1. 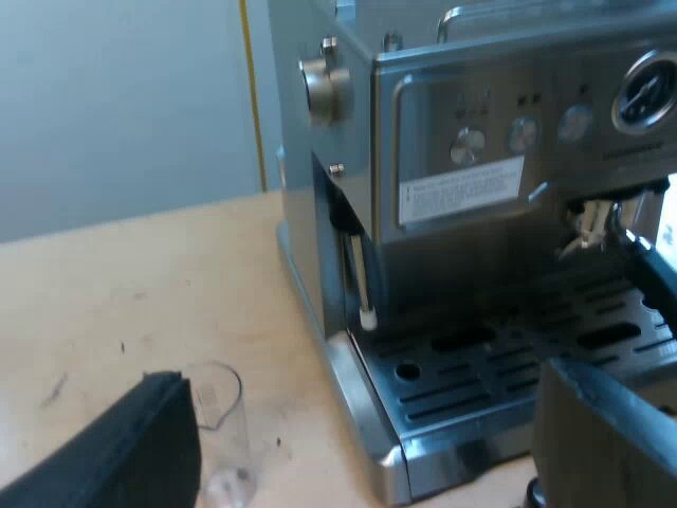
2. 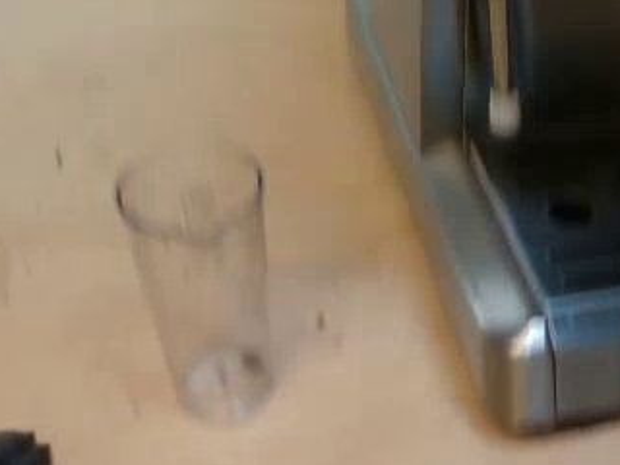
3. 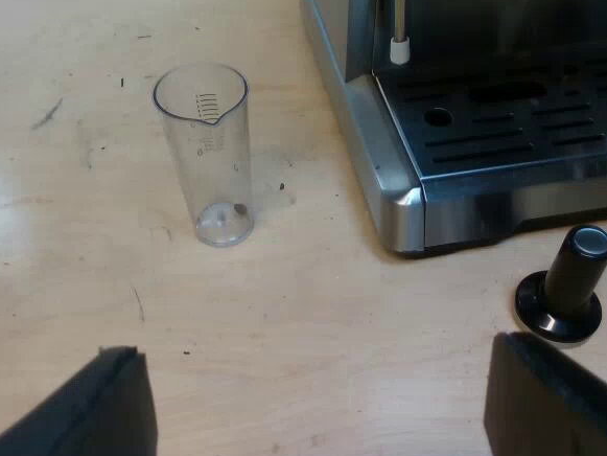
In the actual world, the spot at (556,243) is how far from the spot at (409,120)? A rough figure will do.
5 in.
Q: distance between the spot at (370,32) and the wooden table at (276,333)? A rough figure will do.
8 in.
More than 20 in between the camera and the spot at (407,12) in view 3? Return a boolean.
False
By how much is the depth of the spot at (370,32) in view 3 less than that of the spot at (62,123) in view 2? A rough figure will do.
8 in.
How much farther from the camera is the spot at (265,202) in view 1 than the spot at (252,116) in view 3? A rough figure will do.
10 in.
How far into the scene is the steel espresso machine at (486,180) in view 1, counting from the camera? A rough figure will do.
13 in.
